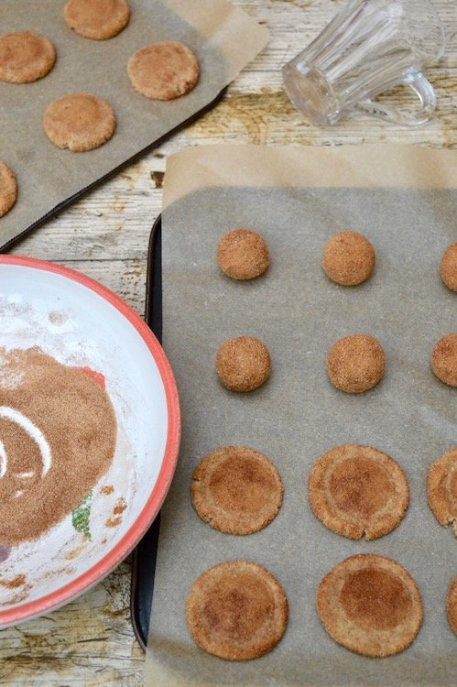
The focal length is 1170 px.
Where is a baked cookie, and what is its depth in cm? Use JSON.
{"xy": [370, 605], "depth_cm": 71.8}
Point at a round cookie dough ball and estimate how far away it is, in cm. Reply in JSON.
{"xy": [355, 363], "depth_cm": 78.9}
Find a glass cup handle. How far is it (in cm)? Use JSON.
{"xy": [399, 116], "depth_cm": 91.9}
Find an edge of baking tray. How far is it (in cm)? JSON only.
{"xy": [152, 534], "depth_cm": 75.1}
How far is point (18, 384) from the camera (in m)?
0.79
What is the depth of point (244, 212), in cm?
87.7
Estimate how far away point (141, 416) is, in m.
0.76
